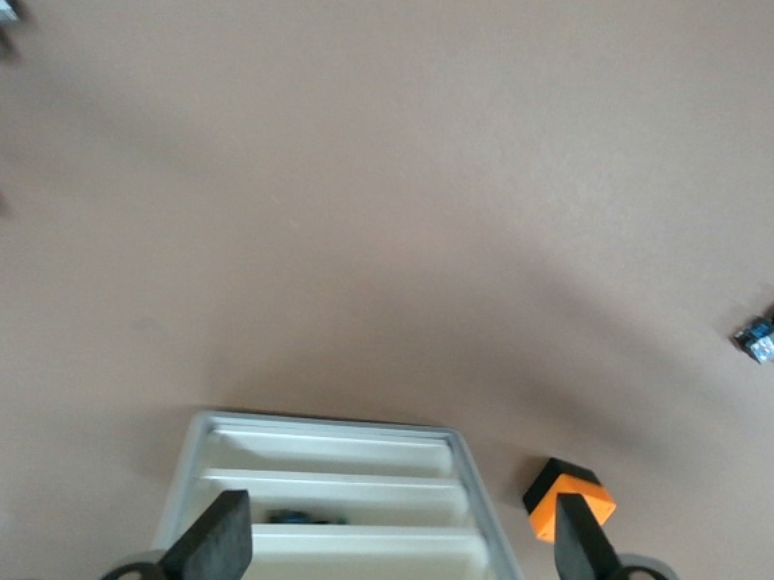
Give me the side offset to the stacked fronts at (337, 553), measured from the fingertips. Use mm. Number only. Use signs: + is right.
-73
What's the z-distance of the stacked fronts at (337, 553) from the camera (mm)? Number only.
442
